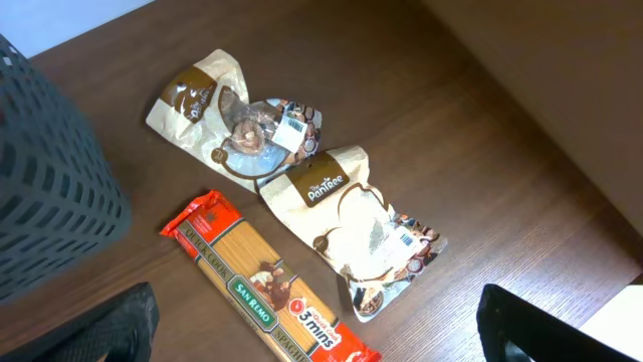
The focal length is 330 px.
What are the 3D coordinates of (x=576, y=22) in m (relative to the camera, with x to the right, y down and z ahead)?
(0.328, -0.201, 0.411)

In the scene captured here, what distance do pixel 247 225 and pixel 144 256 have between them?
150 mm

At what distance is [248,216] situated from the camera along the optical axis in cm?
46.6

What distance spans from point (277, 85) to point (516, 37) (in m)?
0.374

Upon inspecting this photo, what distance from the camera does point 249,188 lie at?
1.563ft

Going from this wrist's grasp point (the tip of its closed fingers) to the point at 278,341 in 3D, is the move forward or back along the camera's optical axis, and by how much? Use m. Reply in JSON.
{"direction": "forward", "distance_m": 0.297}

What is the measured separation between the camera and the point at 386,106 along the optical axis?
52.8 cm

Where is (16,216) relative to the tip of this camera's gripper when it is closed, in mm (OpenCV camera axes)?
(-243, -6, 165)

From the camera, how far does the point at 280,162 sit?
48.7 cm

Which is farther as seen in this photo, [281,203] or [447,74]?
[447,74]

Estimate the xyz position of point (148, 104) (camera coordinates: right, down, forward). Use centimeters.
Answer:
(-27.1, -12.2, 51.6)

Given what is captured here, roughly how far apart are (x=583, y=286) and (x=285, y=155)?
0.460 meters

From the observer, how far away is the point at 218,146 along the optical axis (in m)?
0.476

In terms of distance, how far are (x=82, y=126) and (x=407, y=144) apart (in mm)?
458

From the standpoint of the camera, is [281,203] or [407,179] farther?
[407,179]

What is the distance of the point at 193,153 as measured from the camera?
1.579 ft

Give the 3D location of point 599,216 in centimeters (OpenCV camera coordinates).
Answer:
(42.0, 5.4, 48.3)

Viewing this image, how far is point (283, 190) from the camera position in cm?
45.8

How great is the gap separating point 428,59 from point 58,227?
0.564m

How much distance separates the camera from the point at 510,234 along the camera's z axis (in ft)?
1.545

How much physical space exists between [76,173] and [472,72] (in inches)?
22.88

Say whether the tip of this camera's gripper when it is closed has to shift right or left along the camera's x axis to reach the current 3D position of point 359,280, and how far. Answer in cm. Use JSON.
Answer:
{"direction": "right", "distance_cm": 5.3}

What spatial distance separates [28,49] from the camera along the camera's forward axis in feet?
1.731

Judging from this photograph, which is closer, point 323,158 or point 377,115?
point 323,158

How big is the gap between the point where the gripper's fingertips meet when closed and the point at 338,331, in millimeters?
342
